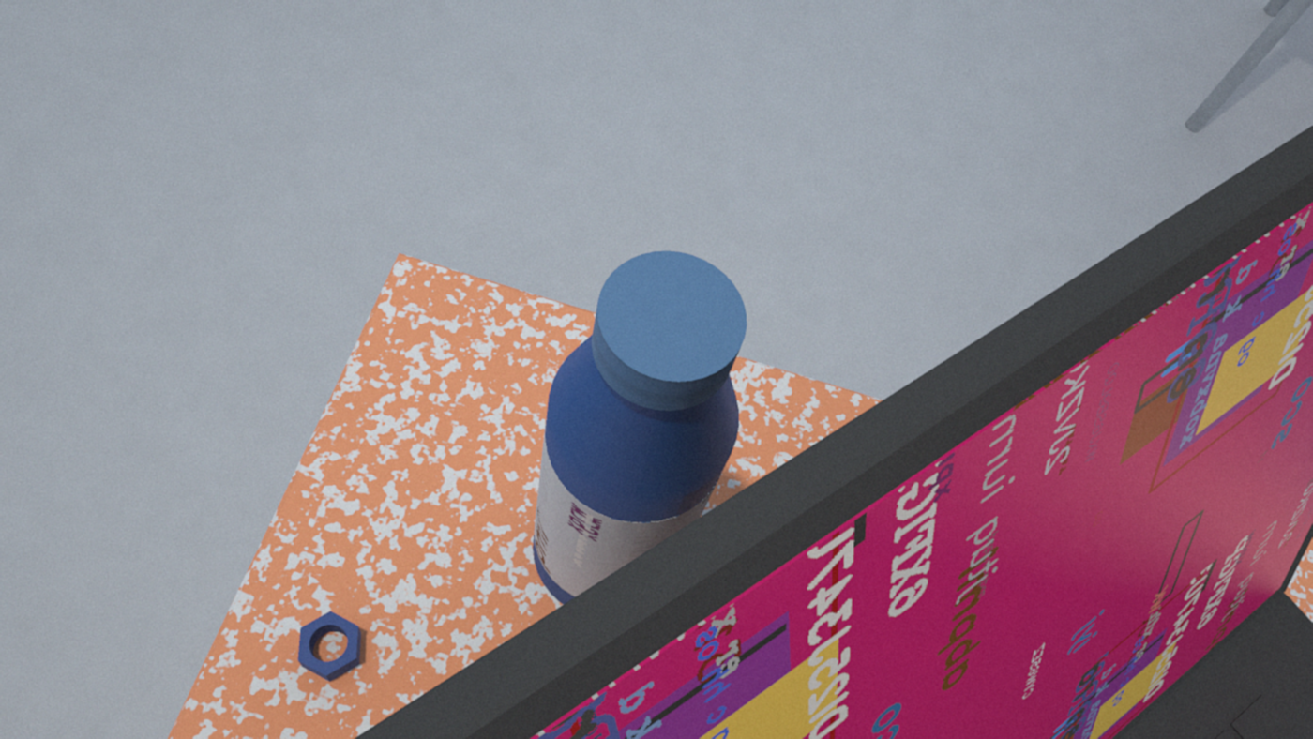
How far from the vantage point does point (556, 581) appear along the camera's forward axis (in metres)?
0.314

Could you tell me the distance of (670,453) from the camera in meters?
0.229

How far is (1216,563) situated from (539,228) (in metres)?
1.318

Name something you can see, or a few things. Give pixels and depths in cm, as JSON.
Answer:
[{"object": "nut", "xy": [317, 632], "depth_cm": 30.8}]

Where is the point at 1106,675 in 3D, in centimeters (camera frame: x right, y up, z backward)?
(11.3, -7.7, -26.9)

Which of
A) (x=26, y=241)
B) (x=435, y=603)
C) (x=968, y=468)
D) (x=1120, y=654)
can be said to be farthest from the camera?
(x=26, y=241)

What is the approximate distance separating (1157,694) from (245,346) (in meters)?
1.272

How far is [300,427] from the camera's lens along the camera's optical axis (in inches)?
52.82

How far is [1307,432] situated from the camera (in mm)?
261

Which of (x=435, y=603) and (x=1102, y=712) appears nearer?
(x=1102, y=712)

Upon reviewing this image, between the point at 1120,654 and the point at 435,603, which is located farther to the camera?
the point at 435,603

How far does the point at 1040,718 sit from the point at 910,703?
3.02 inches

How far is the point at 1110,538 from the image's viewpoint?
214mm

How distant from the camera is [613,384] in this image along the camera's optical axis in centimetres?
21.5

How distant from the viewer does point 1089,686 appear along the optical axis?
0.265 meters

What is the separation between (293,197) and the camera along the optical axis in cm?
149.9

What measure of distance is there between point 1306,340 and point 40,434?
1388 millimetres

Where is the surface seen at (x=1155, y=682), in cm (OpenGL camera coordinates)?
(14.3, -9.0, -30.6)
